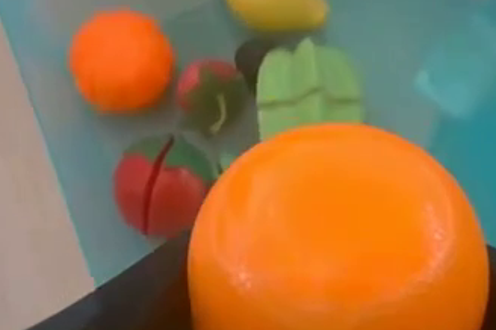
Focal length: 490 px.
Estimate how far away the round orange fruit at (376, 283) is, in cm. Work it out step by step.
Physical size ≈ 5.1 cm
Edge pixels: (188, 283), (489, 283)
Apparent size = 489 - 188 = 301 px
Depth = focal length * physical size / apparent size = 490 * 5.1 / 301 = 8.3 cm
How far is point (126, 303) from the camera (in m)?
0.073
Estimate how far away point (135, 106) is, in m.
0.246
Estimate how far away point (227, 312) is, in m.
0.079
